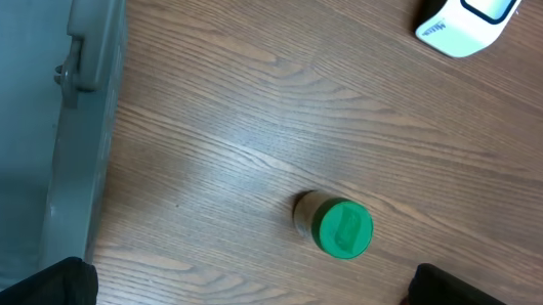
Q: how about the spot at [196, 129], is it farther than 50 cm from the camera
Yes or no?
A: No
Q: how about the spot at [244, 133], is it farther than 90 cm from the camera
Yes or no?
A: No
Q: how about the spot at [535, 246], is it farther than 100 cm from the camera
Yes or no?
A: No
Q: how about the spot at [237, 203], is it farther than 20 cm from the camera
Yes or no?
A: Yes
